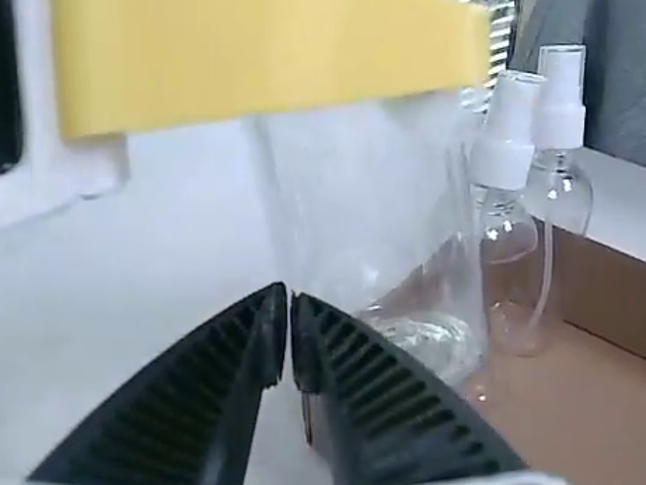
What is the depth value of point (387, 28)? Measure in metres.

Roughly 0.091 m.

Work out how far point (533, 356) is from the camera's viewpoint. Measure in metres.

That's 0.349 m.

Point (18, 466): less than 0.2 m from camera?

No.

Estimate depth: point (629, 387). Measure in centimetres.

Close to 32.9 cm.

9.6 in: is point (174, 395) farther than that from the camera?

No.

